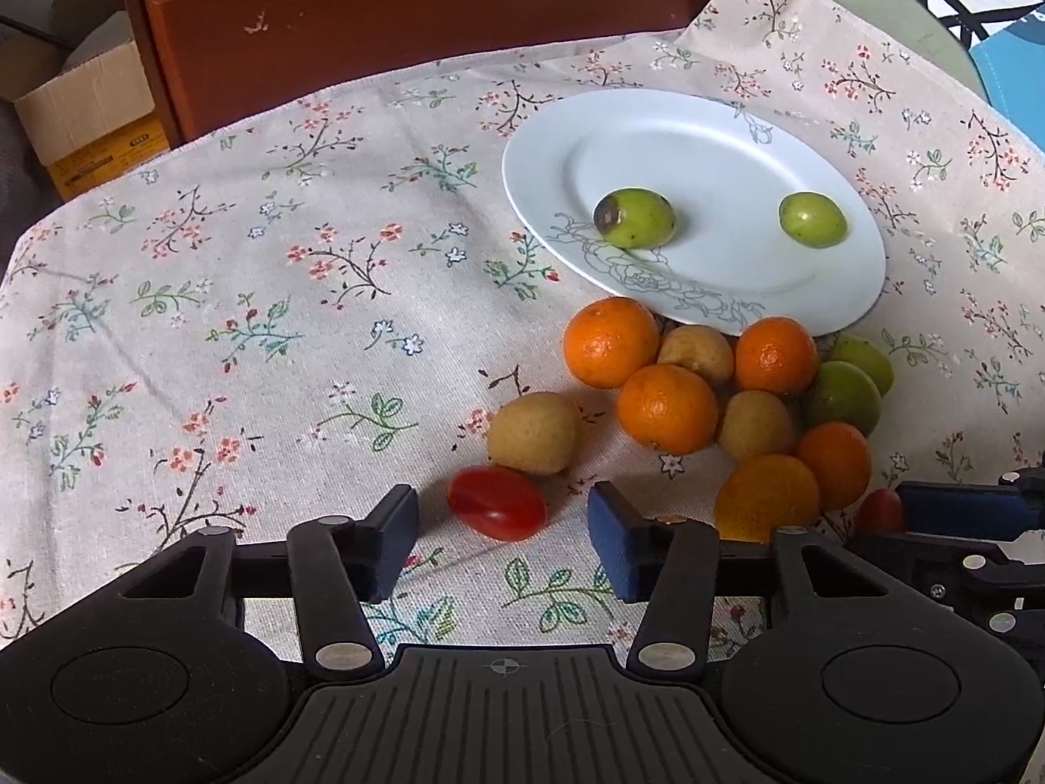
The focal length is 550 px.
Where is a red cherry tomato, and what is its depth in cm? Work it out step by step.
Position in the image: (497, 503)
Opposite edges: (448, 504), (547, 504)
Apparent size = 547 - 448 = 99 px
Real size ≈ 2.9 cm
Depth = focal length · real size / apparent size = 550 · 2.9 / 99 = 16.1 cm
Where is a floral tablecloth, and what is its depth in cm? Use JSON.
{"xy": [247, 295], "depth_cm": 22.4}
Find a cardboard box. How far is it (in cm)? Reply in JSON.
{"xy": [91, 125], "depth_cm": 33.0}
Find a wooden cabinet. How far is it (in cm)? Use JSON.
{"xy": [431, 1], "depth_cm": 29.8}
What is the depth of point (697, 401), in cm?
16.7
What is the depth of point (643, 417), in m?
0.17
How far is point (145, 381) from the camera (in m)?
0.19
